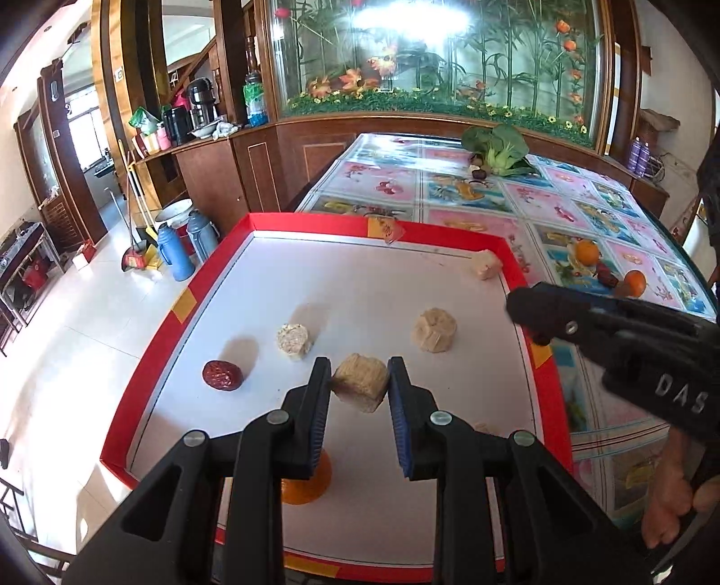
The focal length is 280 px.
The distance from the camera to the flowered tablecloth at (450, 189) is 37.2 cm.
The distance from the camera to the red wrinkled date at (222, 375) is 14.3 cm.
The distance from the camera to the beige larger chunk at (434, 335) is 16.7 cm.
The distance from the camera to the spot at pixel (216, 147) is 109.6 cm.
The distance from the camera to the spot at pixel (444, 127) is 104.9 cm.
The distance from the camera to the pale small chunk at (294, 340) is 16.3 cm.
